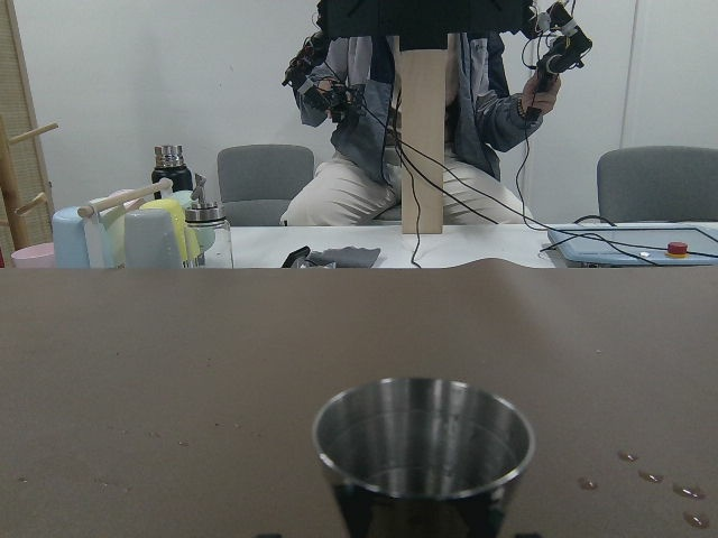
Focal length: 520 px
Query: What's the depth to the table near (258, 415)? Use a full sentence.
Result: The estimated depth of the table near (258, 415) from the camera is 327 millimeters.
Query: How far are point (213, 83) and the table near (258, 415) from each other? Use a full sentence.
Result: Point (213, 83) and the table near (258, 415) sit about 2310 millimeters from each other.
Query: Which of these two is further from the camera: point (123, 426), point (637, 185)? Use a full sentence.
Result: Ranking point (123, 426) and point (637, 185) by depth, the farther comes out as point (637, 185).
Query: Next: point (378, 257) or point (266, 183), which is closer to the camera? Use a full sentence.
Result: Of point (378, 257) and point (266, 183), nearest the camera position is point (378, 257).
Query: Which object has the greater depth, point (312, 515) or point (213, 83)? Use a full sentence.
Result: Out of point (312, 515) and point (213, 83), the one further from the camera is point (213, 83).
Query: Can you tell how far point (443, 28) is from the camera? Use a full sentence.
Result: Along the camera's viewing axis, point (443, 28) is 1067 millimeters out.
